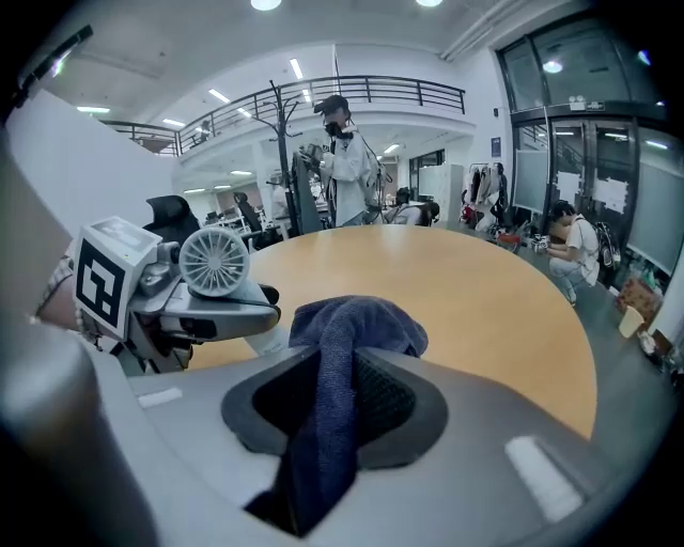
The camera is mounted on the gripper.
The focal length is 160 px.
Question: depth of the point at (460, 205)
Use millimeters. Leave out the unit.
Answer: 3487

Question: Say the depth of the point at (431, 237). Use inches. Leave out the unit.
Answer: 22.3

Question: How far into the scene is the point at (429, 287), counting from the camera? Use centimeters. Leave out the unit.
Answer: 30.6

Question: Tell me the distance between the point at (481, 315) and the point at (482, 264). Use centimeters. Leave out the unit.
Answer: 22.1

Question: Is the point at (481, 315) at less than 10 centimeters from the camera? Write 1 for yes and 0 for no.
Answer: 0

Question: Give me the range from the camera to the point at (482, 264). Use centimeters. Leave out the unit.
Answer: 35.2

